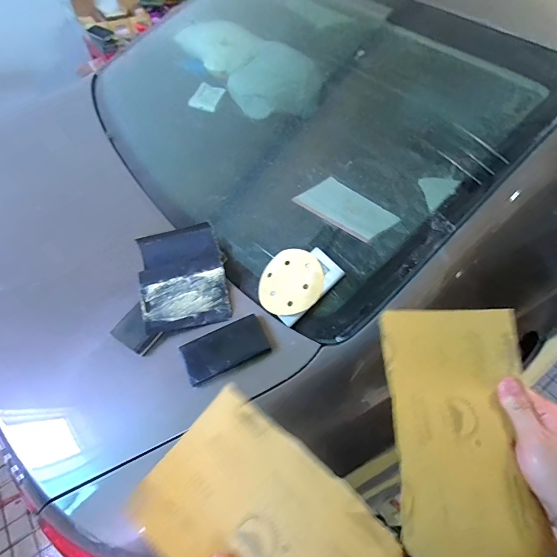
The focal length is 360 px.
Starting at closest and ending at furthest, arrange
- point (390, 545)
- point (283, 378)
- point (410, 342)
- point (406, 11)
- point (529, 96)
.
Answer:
point (390, 545) < point (410, 342) < point (283, 378) < point (529, 96) < point (406, 11)

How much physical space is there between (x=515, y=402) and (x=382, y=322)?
0.495ft

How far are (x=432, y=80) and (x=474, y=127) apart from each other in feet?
0.487

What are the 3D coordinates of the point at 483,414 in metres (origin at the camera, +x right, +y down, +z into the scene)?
(0.209, 0.139, 0.355)

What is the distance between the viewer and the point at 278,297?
634 millimetres

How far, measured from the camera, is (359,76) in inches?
33.46

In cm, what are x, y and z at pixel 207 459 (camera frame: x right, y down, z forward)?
(-7.0, 18.1, 35.5)

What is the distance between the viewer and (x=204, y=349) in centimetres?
60.5

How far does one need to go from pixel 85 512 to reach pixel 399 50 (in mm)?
1115

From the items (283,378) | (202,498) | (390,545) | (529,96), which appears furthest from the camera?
(529,96)

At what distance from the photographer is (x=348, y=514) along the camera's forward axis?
31.9 centimetres

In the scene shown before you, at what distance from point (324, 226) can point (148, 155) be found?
21.87 inches

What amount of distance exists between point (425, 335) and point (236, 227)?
0.469 metres

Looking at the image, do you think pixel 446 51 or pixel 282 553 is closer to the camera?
pixel 282 553

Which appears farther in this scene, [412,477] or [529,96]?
[529,96]

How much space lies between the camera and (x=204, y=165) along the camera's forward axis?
33.36 inches

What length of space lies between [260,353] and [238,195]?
0.356 meters

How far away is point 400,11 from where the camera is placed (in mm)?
976

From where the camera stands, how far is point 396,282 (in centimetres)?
62.2

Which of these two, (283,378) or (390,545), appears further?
(283,378)

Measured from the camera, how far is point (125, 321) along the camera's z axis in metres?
0.633

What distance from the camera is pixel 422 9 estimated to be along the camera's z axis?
0.934m

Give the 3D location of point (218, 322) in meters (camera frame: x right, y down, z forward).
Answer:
(-0.109, 0.080, 0.644)
